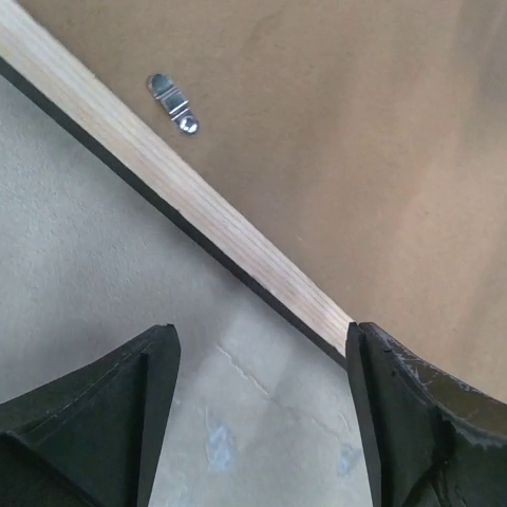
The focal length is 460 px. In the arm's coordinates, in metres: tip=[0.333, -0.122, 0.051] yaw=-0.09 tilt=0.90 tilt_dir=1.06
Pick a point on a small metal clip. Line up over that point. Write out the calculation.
Small metal clip: at (168, 95)
Where the gripper would land: (228, 318)
Gap right in the image ≈ -0.025 m
Gap up in the image ≈ 0.080 m
Image right, in the arm's axes = (cos(yaw), sin(yaw)) = (cos(-0.09), sin(-0.09)) = (0.996, -0.090)
Image up, in the arm's axes = (-sin(yaw), cos(yaw)) = (0.090, 0.996)
Move = gap right × image right + gap up × image up = -0.025 × (0.996, -0.090) + 0.080 × (0.090, 0.996) = (-0.018, 0.082) m
Goal = tip + move = (0.333, -0.122) + (-0.018, 0.082) = (0.315, -0.040) m
Length of the move = √((-0.018)² + 0.082²) = 0.084 m
Already lined up (within 0.02 m)? 0.084 ≥ 0.02, so no
